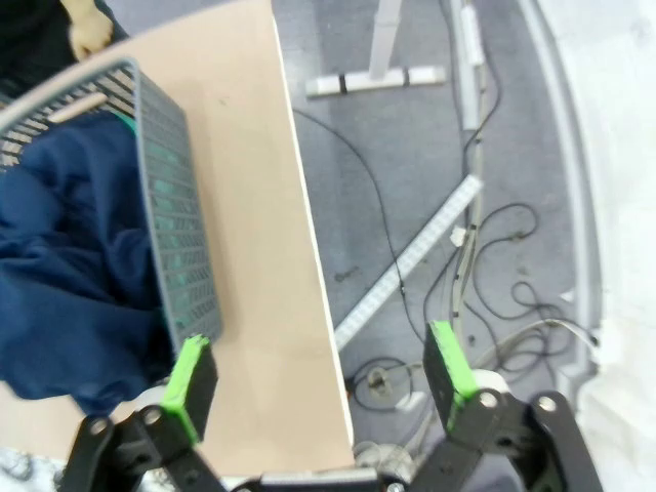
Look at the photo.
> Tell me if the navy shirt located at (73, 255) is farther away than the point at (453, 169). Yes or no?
No.
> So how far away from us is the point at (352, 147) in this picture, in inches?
Somewhere near 50.0 inches.
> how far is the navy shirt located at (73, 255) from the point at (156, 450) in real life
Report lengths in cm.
That's roughly 22.2 centimetres.
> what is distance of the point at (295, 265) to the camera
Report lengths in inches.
About 15.4 inches from the camera.
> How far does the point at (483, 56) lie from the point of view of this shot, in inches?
47.4 inches from the camera.
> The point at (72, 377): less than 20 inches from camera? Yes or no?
Yes.
